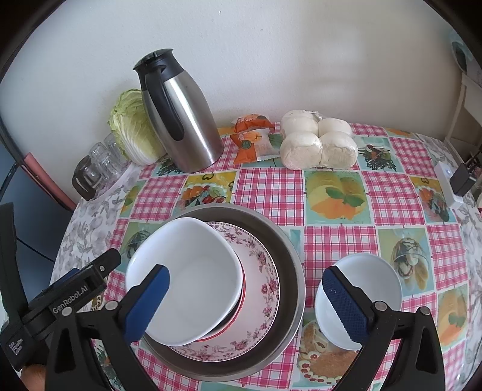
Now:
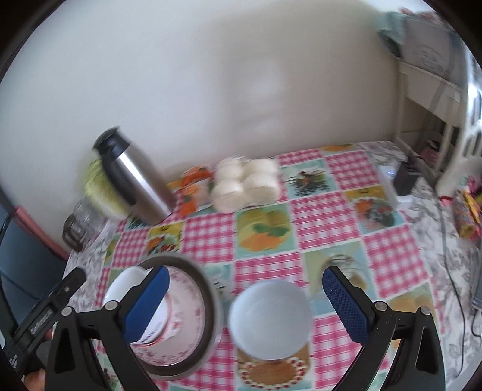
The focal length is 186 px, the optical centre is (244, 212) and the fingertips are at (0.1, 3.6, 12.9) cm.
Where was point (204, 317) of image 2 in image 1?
[278, 295]
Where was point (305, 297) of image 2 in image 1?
[396, 275]
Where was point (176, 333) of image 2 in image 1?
[238, 315]
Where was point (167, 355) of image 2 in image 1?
[211, 346]
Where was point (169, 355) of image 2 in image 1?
[215, 346]
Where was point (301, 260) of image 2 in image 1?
[376, 237]
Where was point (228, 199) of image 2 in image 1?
[303, 153]
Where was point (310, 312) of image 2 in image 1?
[401, 293]
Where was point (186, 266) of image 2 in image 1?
[252, 224]
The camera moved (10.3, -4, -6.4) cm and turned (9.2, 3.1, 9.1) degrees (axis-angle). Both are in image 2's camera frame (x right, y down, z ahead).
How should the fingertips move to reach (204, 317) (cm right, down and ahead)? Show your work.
Same point in image 1: (278, 295)
Lens distortion: too large to triangulate
Depth by eye ≈ 23.3 cm
Right of the camera ≈ -5.8 cm
Down from the camera ≈ 15.3 cm
Offset = (right, down, depth) - fingertips = (-5.8, 15.3, 23.3) - (0.1, 3.6, 12.9) = (-5.9, 11.7, 10.4) cm
Is that point where the fingertips would close? no
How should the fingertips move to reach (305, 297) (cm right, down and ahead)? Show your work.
Same point in image 1: (396, 275)
Lens distortion: too large to triangulate
Depth by eye ≈ 21.7 cm
Right of the camera ≈ 8.1 cm
Down from the camera ≈ 11.2 cm
Offset = (right, down, depth) - fingertips = (8.1, 11.2, 21.7) - (0.1, 3.6, 12.9) = (8.0, 7.6, 8.8) cm
Is that point where the fingertips would close? no
